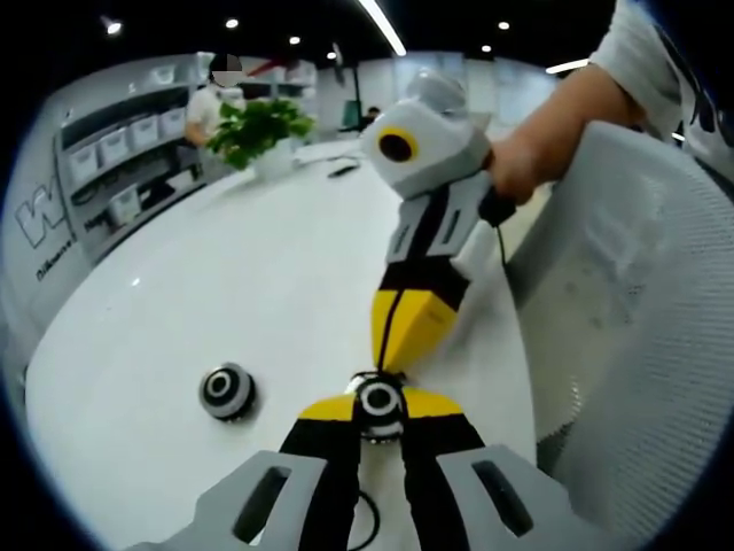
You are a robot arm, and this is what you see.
The camera's distance to the spot at (295,292) is greater than its distance to the wheel at pixel (381,403) by 10.7 centimeters.
From the wheel at pixel (381,403) to the spot at (312,150) it is 141.1 centimeters.
The spot at (236,334) lies at a distance from the spot at (295,292) of about 7.1 centimeters.
The distance between the lens and the spot at (194,245) is 36.6 centimeters.
Measured point to point, the spot at (194,245) and the spot at (526,282) are 52.5 centimeters apart.
Of the spot at (312,150) and the spot at (579,279), the lower depth value goes to the spot at (579,279).
